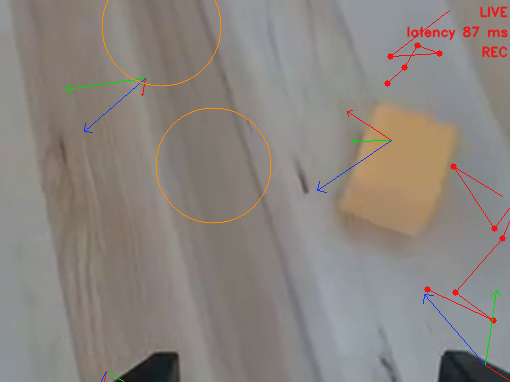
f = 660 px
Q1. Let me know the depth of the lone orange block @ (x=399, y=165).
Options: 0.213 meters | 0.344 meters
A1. 0.213 meters

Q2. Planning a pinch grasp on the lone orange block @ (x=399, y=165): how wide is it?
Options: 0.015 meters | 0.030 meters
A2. 0.030 meters

